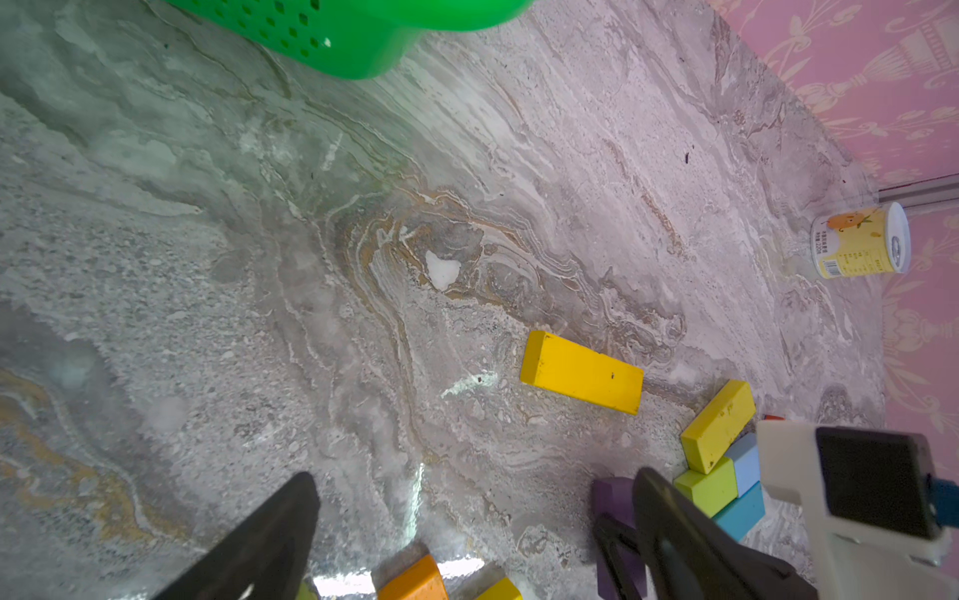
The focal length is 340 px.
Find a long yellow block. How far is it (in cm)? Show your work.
Location: (564, 367)
Edge pixels: (576, 397), (590, 349)
Size in the image = sqrt((590 - 576)**2 + (397 - 349)**2) = 50 px
Real size ~ 2.9 cm
Depth = focal length * real size / size in the image = 340 * 2.9 / 50 = 19.7 cm
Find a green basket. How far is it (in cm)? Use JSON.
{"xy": [351, 38], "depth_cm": 12.5}
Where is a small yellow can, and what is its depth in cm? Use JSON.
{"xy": [860, 242], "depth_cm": 37.4}
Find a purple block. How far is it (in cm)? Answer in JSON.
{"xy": [611, 490], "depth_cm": 21.3}
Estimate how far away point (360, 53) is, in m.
0.135
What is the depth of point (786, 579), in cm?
15.6
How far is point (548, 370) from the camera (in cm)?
19.4
